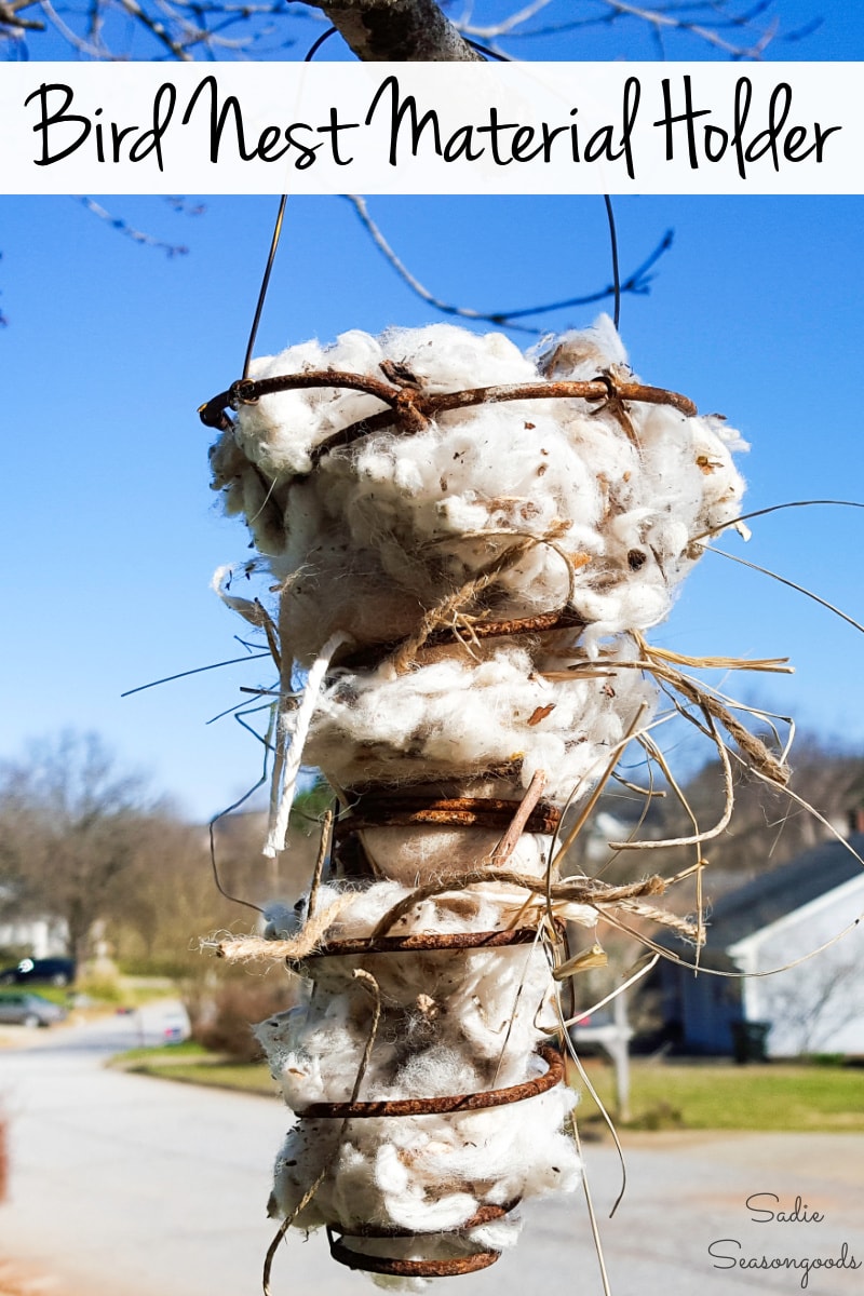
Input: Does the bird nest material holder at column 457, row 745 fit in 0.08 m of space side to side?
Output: no
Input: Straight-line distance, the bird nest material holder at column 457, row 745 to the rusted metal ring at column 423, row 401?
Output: 0.071 m
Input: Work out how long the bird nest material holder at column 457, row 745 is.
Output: 0.198 m
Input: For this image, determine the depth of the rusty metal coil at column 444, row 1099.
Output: 0.354 m
